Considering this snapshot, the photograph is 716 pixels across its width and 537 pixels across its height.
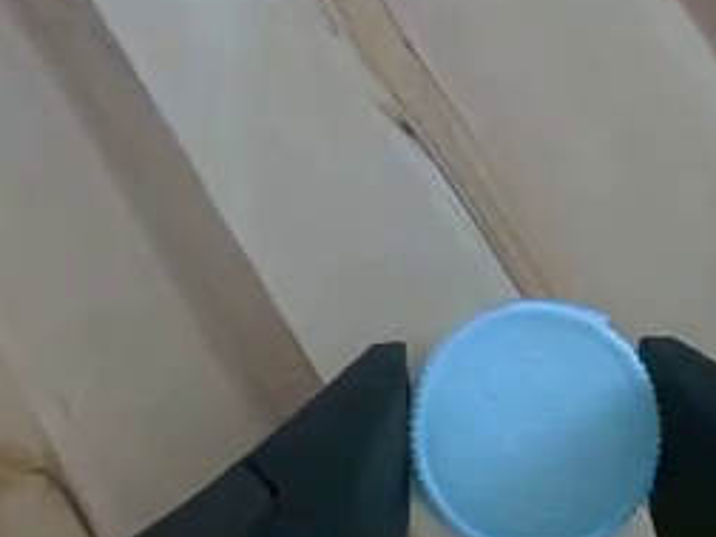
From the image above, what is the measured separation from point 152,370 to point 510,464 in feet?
0.28

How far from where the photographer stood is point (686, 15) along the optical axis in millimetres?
155

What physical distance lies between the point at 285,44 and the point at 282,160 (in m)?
0.02

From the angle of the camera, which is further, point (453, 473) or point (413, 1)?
point (413, 1)

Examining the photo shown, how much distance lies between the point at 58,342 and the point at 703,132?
0.381 ft

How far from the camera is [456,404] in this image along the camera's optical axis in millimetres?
93

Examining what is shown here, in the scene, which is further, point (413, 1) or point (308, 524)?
point (413, 1)

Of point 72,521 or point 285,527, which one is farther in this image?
point 72,521

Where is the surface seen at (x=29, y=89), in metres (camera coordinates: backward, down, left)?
(-0.163, -0.031, 0.056)

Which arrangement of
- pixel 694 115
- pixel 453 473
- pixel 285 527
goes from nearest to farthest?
pixel 285 527 → pixel 453 473 → pixel 694 115

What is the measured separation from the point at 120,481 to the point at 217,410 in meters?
0.02

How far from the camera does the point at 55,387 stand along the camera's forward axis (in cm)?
16.1

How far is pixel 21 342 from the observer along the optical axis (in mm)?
162

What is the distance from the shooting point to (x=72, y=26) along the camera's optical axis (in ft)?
0.54

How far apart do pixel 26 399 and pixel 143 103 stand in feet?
0.18

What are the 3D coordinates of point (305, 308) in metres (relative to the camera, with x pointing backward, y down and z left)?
(-0.159, 0.007, 0.008)

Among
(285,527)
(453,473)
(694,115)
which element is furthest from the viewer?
(694,115)

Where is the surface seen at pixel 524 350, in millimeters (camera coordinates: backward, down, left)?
(-93, 8, -17)

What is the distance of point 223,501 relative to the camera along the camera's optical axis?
70mm

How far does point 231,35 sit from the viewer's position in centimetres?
16.1

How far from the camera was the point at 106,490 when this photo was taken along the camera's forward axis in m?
0.16

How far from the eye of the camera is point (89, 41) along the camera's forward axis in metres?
0.16
